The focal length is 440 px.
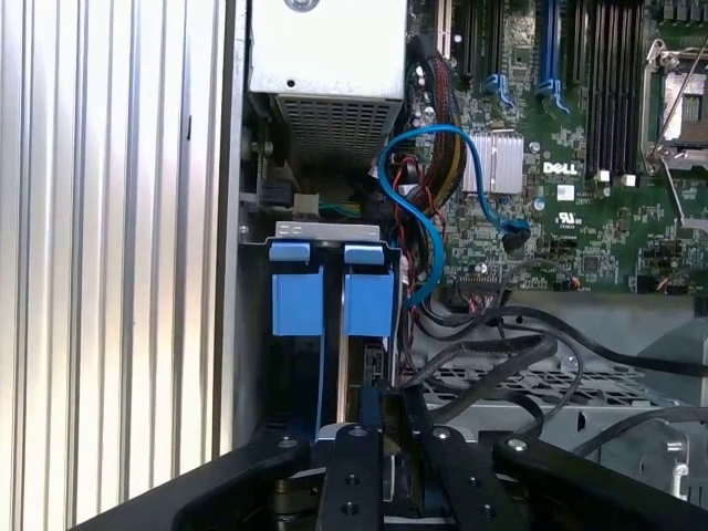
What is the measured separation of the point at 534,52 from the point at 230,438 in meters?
0.331

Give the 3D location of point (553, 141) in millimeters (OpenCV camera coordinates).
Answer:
(151, -98, 328)

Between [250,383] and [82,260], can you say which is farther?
[82,260]

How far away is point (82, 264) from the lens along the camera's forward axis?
324mm

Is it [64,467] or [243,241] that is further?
[64,467]

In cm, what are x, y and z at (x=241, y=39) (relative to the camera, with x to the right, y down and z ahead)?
(-4.3, -9.0, 16.8)

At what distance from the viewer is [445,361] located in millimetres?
317

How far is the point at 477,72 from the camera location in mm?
323

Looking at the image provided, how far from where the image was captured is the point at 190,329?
13.01 inches

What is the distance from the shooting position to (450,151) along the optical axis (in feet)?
0.843

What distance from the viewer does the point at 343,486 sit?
0.084 meters

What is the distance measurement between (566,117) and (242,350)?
0.289 meters

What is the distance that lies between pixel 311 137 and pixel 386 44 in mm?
72

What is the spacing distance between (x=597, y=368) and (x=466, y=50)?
262mm

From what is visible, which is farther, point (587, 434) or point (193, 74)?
point (193, 74)

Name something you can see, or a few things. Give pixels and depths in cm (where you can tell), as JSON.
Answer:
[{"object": "small black connector", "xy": [371, 358], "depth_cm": 19.3}, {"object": "blue wire", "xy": [435, 242]}]

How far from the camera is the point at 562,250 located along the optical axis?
33.3 centimetres

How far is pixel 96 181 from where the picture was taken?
324mm
